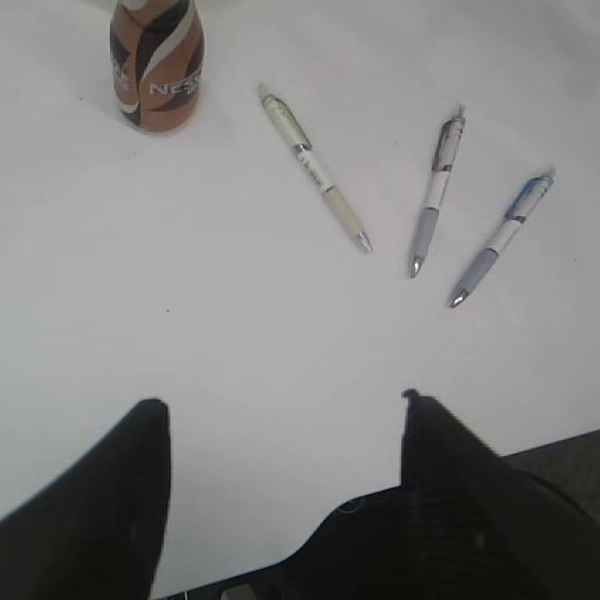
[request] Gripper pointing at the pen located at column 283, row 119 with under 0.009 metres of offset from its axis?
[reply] no
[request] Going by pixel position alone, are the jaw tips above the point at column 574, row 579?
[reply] yes
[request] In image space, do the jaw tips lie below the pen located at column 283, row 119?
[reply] yes
